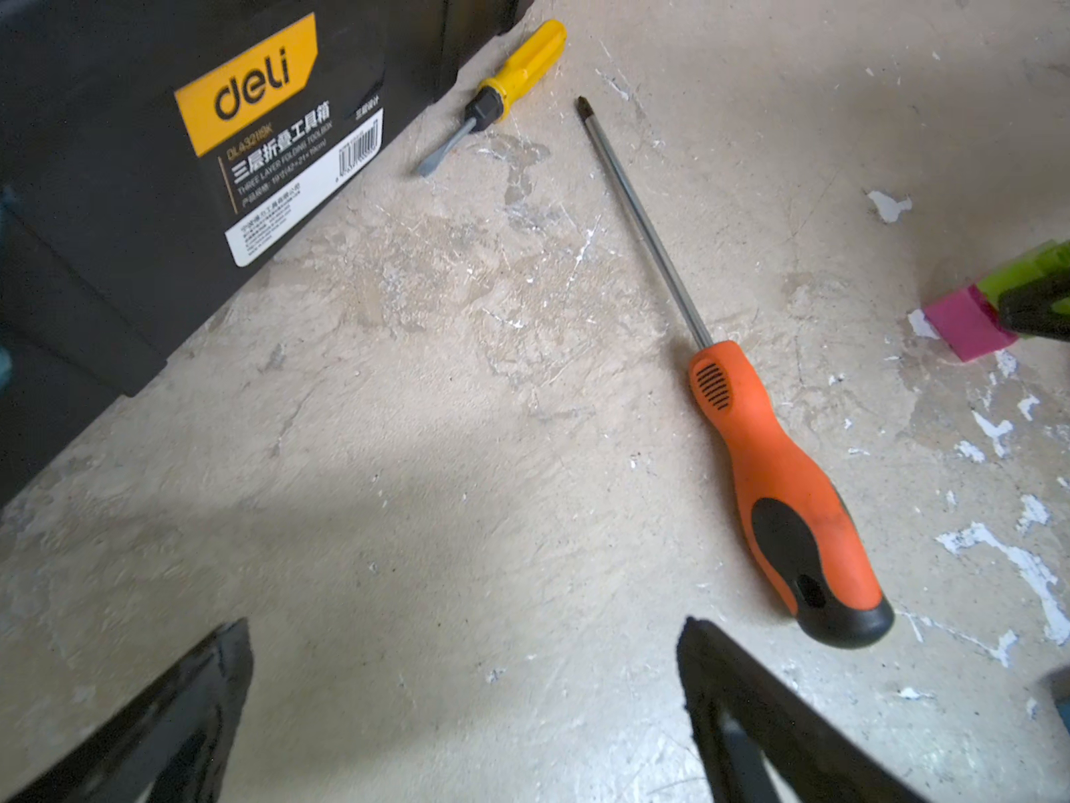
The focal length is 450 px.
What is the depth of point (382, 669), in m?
0.148
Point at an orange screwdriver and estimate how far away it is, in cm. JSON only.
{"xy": [798, 525], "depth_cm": 15.6}
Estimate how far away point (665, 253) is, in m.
0.218
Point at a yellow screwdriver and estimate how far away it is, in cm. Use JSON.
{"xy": [539, 51], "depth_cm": 23.5}
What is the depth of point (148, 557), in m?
0.147
